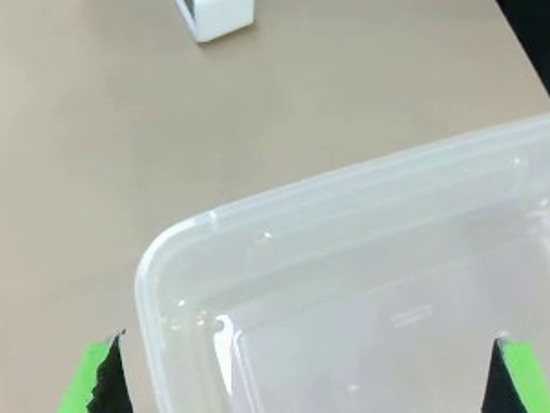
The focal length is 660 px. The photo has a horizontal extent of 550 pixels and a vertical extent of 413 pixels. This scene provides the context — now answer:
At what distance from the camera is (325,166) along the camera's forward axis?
0.477 metres

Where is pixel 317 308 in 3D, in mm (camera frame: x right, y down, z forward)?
(28, 68, 435)

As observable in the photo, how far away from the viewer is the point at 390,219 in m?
0.423

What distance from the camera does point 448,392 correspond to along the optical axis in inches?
16.33

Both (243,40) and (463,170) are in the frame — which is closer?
(463,170)

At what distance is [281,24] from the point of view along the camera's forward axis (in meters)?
0.527

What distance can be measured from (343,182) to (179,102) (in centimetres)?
18.4

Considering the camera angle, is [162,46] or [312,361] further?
[162,46]

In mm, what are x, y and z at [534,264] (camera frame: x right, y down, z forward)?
(185, 43, 448)

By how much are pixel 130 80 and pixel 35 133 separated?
3.36 inches

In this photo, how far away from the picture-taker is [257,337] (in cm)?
42.7

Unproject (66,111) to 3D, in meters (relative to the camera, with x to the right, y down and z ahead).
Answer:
(-0.163, -0.073, 0.494)

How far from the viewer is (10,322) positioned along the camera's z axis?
1.413ft

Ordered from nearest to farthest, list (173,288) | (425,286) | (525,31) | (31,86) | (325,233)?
(173,288)
(325,233)
(425,286)
(31,86)
(525,31)

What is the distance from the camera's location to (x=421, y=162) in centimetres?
37.3

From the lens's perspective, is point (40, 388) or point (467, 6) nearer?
point (40, 388)

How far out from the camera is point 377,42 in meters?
0.520

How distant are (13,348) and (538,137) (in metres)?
0.370

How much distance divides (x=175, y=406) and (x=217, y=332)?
110 mm

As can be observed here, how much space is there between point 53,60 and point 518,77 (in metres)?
0.382

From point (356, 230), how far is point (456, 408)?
0.447 ft

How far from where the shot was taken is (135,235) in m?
0.456

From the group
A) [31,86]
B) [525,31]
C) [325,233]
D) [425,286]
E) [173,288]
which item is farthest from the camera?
[525,31]
